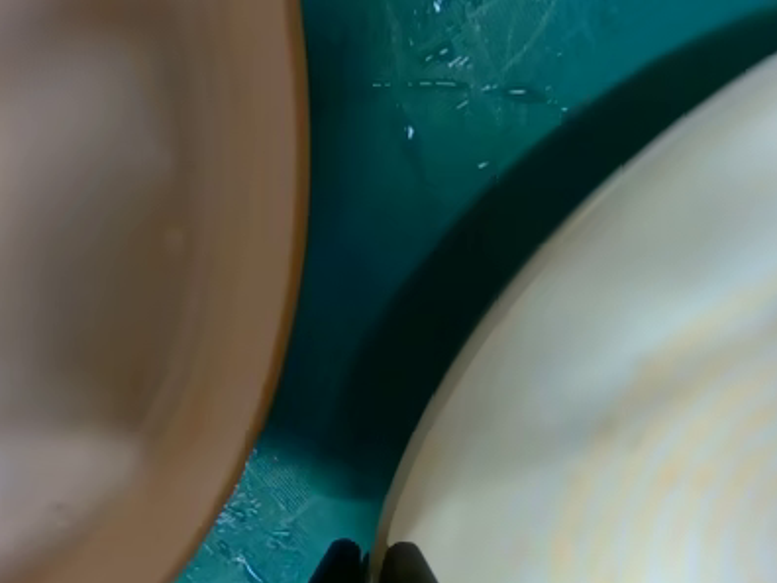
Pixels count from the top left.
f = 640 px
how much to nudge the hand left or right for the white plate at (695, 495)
57 mm right
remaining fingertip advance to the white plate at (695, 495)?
about 18 mm
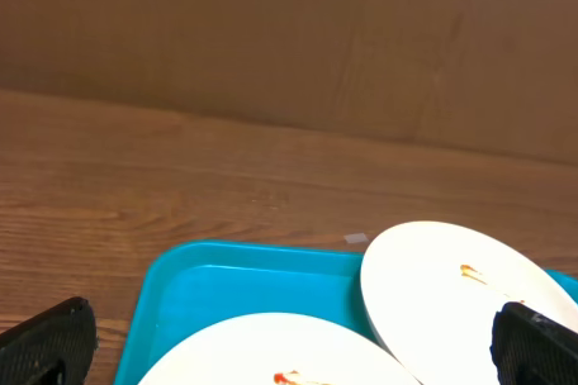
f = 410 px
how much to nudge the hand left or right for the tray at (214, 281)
63 mm left
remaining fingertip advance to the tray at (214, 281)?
about 186 mm
